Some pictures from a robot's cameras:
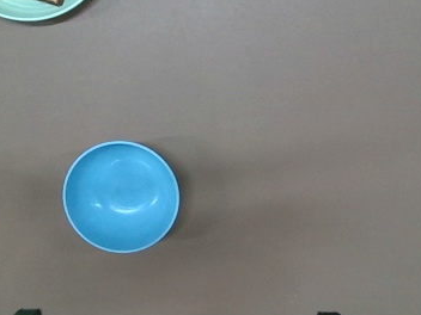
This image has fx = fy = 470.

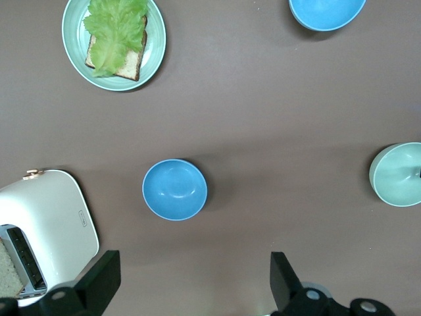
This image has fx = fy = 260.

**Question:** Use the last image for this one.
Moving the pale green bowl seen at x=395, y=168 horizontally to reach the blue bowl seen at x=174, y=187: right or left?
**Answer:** left

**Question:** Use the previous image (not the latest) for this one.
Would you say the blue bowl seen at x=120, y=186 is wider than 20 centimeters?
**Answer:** no

